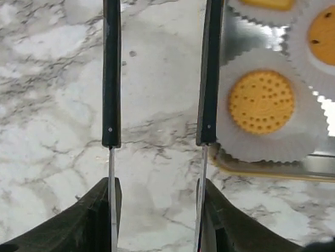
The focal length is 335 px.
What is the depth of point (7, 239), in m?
0.379
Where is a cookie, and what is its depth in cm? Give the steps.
Position in the image: (262, 102)
Edge pixels: (228, 102), (294, 102)
Size in pixels = 294 - 228 = 66 px
Real size ~ 4.8 cm
Depth = focal length * real size / size in pixels = 335 * 4.8 / 66 = 24.4 cm
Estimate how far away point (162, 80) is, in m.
0.280
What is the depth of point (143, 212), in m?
0.325
